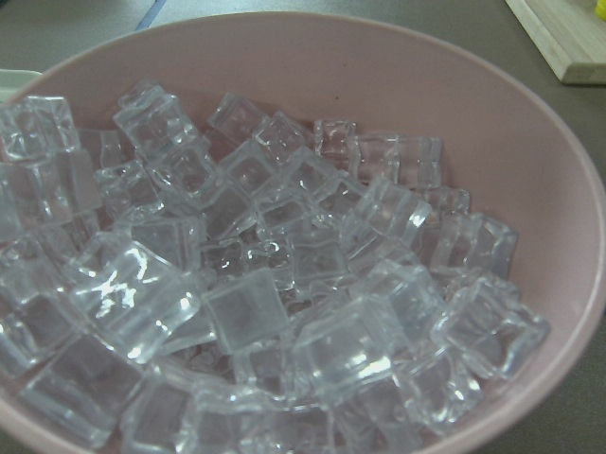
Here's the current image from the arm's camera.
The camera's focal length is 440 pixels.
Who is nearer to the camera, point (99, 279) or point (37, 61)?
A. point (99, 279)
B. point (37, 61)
A
